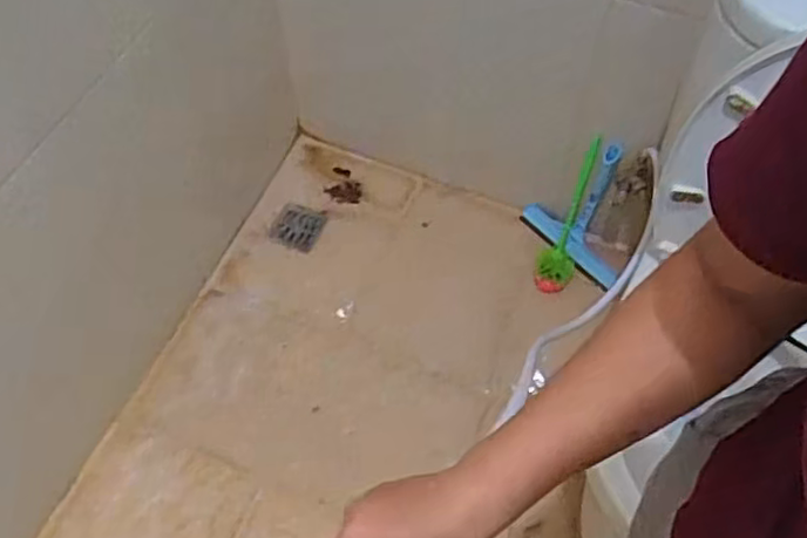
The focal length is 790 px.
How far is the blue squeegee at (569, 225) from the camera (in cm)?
147.0
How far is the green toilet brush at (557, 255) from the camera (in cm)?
147.2
